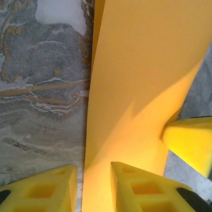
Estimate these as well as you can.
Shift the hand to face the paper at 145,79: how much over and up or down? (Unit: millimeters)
right by 32 millimetres, then up by 41 millimetres
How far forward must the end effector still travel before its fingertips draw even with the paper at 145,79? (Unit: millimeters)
about 34 millimetres
